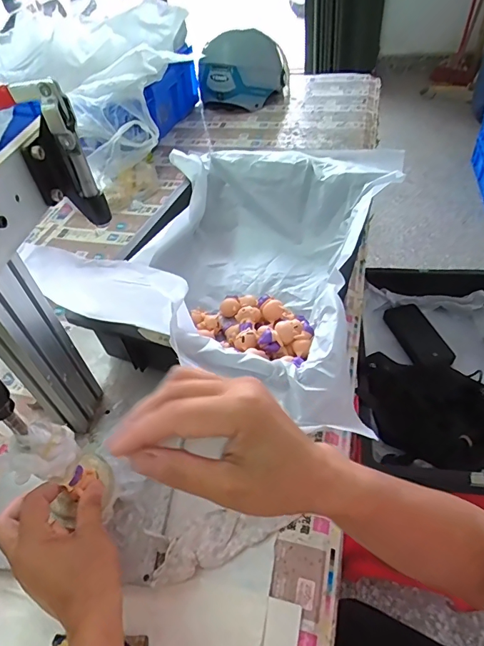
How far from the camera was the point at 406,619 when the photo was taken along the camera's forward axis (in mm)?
505

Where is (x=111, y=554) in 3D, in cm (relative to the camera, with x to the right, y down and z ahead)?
(-10.8, 19.3, 34.3)

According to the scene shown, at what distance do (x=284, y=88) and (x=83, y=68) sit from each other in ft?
1.729

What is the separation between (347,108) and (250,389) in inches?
40.31

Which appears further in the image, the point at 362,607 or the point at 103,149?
the point at 103,149

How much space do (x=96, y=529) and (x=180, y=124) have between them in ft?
3.244

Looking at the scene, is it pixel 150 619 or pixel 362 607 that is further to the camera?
pixel 362 607

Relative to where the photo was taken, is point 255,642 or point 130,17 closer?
point 255,642

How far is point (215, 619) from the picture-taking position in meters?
0.367

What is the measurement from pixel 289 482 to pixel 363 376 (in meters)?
0.469

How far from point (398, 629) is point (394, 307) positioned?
22.46 inches

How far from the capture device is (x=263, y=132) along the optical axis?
99.7cm

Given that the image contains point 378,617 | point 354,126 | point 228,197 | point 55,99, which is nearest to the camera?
point 55,99

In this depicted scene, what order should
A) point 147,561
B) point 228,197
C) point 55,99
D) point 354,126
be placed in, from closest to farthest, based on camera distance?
point 55,99 → point 147,561 → point 228,197 → point 354,126

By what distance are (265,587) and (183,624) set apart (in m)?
0.079

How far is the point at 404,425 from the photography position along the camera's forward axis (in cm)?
66.6

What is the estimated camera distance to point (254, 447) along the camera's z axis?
0.756ft

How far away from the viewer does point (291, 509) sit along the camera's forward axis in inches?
9.56

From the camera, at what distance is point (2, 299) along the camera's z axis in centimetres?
35.2

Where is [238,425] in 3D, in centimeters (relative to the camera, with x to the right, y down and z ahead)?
(-0.2, 5.7, 22.9)

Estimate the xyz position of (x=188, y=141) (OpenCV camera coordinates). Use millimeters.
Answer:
(-129, -442, 1005)

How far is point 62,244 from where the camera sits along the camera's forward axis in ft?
2.568

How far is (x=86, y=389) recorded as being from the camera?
1.647 feet
